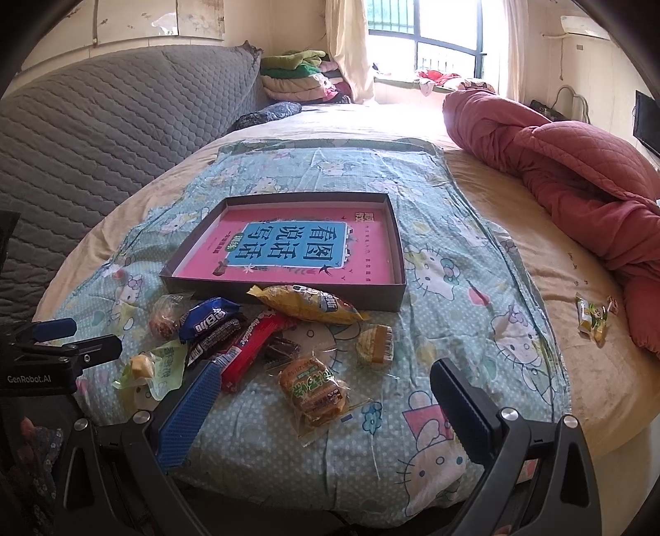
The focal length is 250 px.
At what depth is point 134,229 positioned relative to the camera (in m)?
0.400

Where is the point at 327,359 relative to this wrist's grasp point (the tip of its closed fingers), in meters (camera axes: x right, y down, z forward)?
(-0.001, 0.030, 0.104)

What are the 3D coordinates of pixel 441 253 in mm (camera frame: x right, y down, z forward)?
(168, -51, 341)

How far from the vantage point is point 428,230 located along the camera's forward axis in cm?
38.0

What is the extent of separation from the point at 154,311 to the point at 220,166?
571 mm

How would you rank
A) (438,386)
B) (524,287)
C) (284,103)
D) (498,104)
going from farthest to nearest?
(284,103) > (498,104) > (524,287) > (438,386)

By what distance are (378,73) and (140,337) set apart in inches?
125.57

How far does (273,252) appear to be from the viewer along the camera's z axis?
34.5 cm

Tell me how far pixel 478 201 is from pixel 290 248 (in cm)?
41.1

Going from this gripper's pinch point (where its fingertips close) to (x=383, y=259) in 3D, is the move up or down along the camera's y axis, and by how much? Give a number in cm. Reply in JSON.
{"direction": "up", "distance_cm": 7.4}

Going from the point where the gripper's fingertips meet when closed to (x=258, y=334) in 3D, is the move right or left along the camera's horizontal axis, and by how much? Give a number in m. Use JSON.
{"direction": "left", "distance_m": 0.063}

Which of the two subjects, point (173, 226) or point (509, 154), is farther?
point (509, 154)

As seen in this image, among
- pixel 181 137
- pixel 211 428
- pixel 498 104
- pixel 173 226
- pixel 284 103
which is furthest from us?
pixel 284 103

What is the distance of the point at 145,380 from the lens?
18.7 cm

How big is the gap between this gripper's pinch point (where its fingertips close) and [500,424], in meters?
0.090

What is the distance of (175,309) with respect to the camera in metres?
0.246

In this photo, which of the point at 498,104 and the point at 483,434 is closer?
the point at 483,434

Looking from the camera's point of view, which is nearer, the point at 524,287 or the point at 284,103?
the point at 524,287

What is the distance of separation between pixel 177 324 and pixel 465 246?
407 millimetres

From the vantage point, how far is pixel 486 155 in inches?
23.47

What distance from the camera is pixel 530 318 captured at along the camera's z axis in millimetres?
242

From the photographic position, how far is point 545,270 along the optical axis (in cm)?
30.0

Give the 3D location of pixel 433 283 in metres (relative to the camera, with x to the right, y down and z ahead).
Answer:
(0.132, -0.006, 0.295)

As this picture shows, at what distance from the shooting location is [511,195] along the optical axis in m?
0.492

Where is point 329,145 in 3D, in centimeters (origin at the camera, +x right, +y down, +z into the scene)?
(0.7, -43.8, 68.7)

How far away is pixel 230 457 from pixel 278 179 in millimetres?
545

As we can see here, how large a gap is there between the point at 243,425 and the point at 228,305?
0.380 ft
